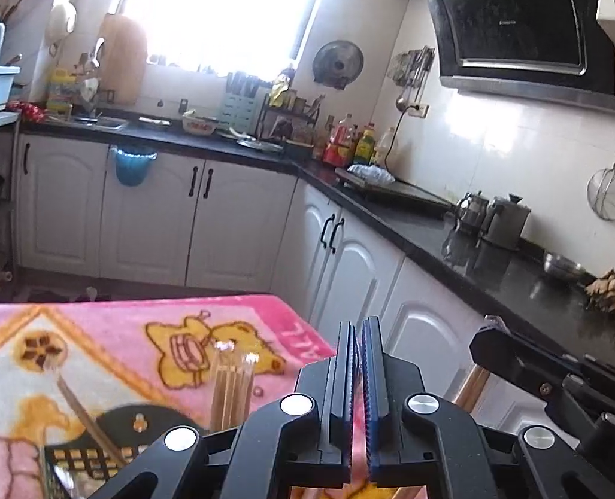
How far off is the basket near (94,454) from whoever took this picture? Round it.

0.22 metres

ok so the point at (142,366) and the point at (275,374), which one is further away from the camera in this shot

the point at (275,374)

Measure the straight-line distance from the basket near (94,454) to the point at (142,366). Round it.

0.26 metres

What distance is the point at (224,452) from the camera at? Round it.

0.07 metres

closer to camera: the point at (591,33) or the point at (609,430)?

the point at (609,430)

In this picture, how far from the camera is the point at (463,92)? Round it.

1.47 metres

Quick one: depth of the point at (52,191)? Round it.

1.24 metres

